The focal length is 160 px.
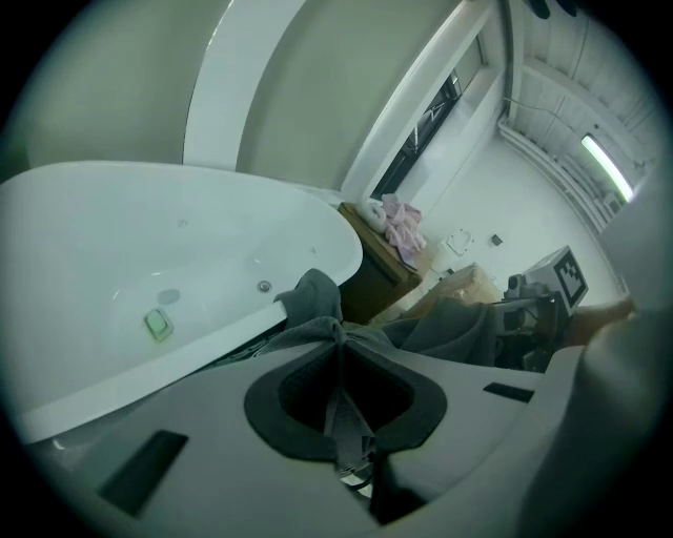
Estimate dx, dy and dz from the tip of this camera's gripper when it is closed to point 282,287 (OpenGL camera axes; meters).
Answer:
(-0.284, -0.053, -0.651)

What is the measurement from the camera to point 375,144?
0.950m

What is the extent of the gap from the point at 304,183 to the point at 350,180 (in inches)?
14.88

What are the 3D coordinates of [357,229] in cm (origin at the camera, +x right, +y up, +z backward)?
(8.3, 16.1, -68.6)

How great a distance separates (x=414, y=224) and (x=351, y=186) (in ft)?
2.128

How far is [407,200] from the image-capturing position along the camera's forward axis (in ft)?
5.576

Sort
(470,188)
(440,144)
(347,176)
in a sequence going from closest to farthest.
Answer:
(347,176) → (440,144) → (470,188)

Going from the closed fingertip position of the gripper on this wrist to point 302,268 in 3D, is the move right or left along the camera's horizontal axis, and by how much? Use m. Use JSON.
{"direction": "left", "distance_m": 0.180}

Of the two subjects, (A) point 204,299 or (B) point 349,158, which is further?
(B) point 349,158

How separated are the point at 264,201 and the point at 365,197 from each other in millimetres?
790

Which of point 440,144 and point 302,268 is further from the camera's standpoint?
point 440,144

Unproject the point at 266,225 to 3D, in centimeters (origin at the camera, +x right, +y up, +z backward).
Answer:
(-34.5, 19.7, -71.8)

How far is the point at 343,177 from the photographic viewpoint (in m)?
1.148

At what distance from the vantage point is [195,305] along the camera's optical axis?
20.19 inches

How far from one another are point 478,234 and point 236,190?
318.9 cm

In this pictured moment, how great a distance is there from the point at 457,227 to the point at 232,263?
3.080 m

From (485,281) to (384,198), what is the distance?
0.734m

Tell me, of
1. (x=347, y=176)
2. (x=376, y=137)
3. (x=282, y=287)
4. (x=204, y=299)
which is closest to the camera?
(x=204, y=299)

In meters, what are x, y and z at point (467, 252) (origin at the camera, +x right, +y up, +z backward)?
(2.199, 0.228, -2.272)

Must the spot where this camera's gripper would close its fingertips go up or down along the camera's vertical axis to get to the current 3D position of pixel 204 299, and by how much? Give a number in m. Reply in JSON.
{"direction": "down", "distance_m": 0.090}

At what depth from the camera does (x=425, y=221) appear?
8.336 ft

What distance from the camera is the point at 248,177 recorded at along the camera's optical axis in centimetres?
56.6

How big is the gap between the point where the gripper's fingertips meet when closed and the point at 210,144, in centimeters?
74.4

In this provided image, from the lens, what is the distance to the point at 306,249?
0.746 meters

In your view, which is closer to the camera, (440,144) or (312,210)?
(312,210)

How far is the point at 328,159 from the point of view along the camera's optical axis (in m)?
0.950

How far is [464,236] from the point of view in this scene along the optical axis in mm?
2205
